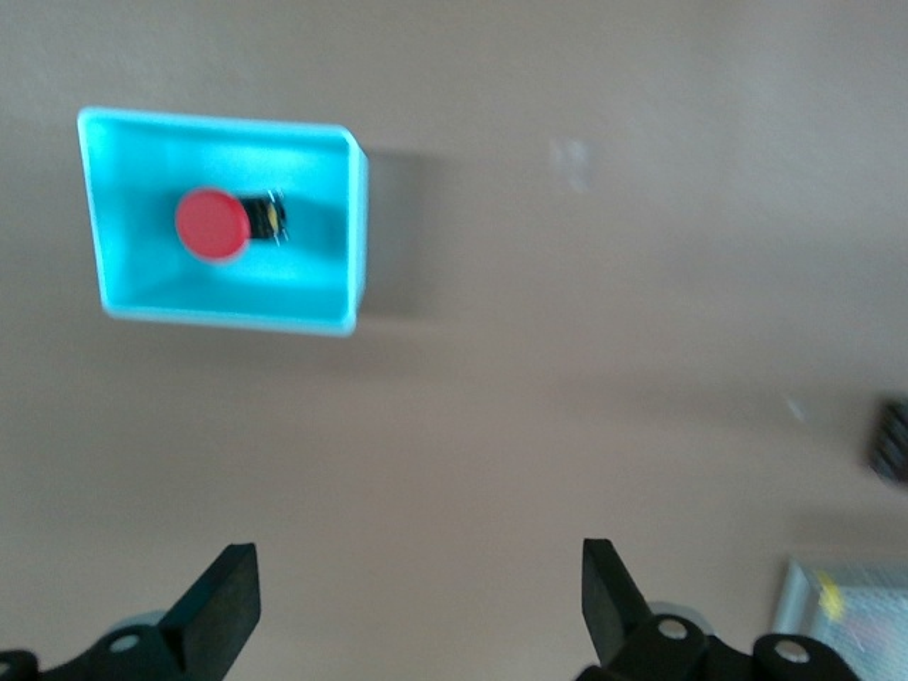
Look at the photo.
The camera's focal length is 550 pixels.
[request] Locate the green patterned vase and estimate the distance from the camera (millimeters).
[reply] I can't see the green patterned vase here.
[request] Find a red button and give the pixel.
[reply] 214,224
